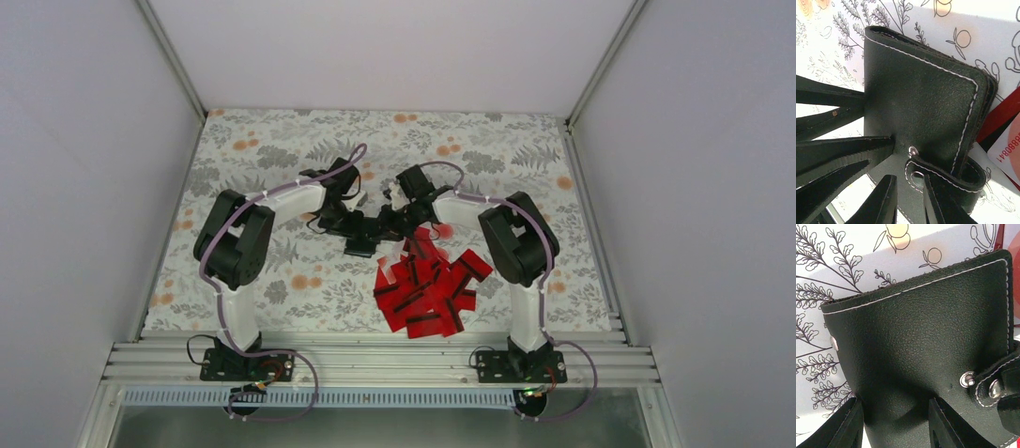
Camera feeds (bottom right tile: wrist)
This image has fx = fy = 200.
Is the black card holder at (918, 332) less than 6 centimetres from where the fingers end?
yes
